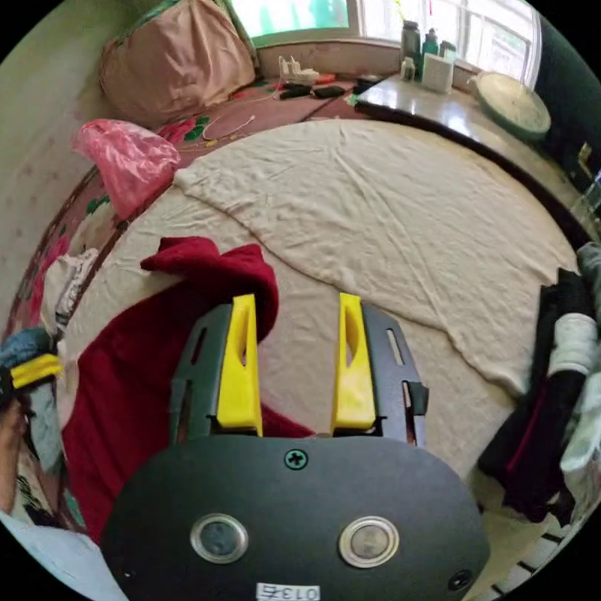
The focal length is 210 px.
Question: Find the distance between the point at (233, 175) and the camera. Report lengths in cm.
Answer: From the lens, the point at (233, 175) is about 40.4 centimetres away.

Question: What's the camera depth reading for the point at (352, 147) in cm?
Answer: From the look of it, the point at (352, 147) is 39.7 centimetres from the camera.

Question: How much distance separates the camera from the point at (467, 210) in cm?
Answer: The camera is separated from the point at (467, 210) by 30.9 centimetres.

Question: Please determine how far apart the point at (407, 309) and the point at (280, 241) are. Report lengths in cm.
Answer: The distance of the point at (407, 309) from the point at (280, 241) is about 21.3 centimetres.

